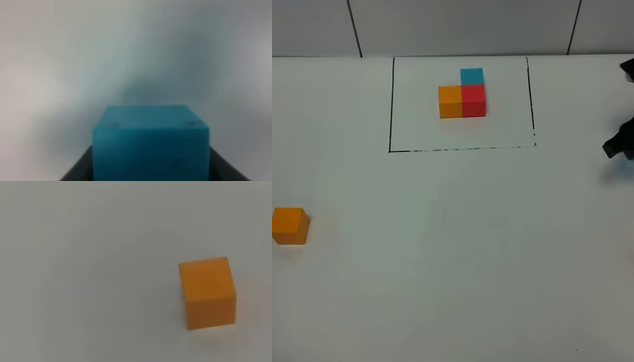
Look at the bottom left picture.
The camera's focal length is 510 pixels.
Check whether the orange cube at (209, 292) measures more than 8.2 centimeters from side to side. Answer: no
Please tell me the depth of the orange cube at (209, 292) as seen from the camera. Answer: 37.3 centimeters
